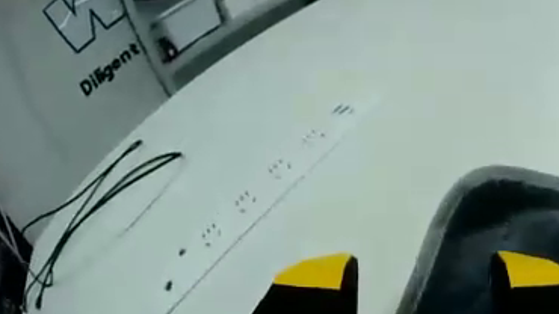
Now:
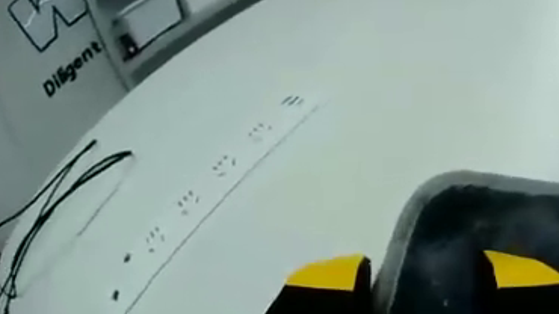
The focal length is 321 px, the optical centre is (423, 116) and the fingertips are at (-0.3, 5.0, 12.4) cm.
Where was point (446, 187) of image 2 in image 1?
[481, 189]
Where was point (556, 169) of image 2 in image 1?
out of view
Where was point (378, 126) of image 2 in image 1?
[422, 134]
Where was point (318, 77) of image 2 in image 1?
[359, 81]
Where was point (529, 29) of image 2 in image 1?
out of view
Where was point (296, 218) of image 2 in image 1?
[350, 216]
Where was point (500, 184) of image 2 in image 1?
[532, 180]
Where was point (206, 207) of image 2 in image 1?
[263, 206]
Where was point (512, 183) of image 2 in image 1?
[543, 179]
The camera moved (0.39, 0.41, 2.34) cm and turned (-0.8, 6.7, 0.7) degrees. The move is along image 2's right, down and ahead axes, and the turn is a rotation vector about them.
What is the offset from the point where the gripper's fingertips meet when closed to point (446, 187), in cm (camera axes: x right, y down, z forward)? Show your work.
In image 1: (481, 189)
Lens distortion: small
Corrected for the turn = (481, 189) rotated by (0.8, -6.7, -0.7) degrees = (444, 183)
Shift in y = 183 - 187 = -4 px, too small to triangulate
Estimated depth ≈ 13.0 cm
Right of the camera = (x - centre x) × depth / focal length = (446 - 423) × 13.0 / 321 = 0.9 cm
Down from the camera = (y - centre y) × depth / focal length = (187 - 116) × 13.0 / 321 = 2.9 cm
Offset = (right, down, depth) - fingertips = (0.9, 2.9, 13.0) - (-0.3, 5.0, 12.4) = (1.2, -2.1, 0.6) cm
Between the fingers? no
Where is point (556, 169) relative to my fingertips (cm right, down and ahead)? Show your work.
In image 1: out of view, so can't triangulate
Estimated depth ≈ 15.7 cm
Right of the camera ≈ 7.0 cm
Down from the camera ≈ 2.8 cm
Offset = (right, down, depth) - fingertips = (7.0, 2.8, 15.7) - (-0.3, 5.0, 12.4) = (7.3, -2.2, 3.3) cm
Between the fingers? no
